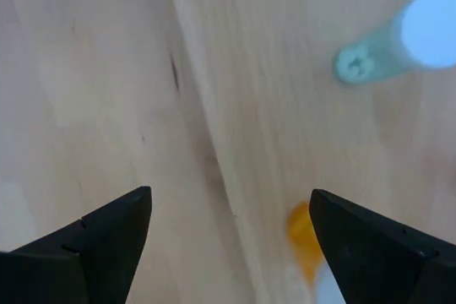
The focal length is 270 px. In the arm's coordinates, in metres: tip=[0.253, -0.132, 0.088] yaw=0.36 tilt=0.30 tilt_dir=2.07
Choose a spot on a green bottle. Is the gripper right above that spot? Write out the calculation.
Green bottle: pixel (391, 42)
Spot straight below the gripper: (228, 181)
Error right in the picture: about 0.056 m
Error up in the picture: about 0.059 m
Picture right, in the arm's axes = (cos(yaw), sin(yaw)) = (cos(0.36), sin(0.36)) = (0.936, 0.352)
Picture up, in the arm's axes = (-sin(yaw), cos(yaw)) = (-0.352, 0.936)
Move = error right * picture right + error up * picture up = 0.056 * (0.936, 0.352) + 0.059 * (-0.352, 0.936) = (0.032, 0.075) m
Target = tip + move = (0.253, -0.132) + (0.032, 0.075) = (0.285, -0.057) m
Distance to move = sqrt(0.032^2 + 0.075^2) = 0.082 m
Lined up (within 0.02 m)? 0.082 >= 0.02, so no
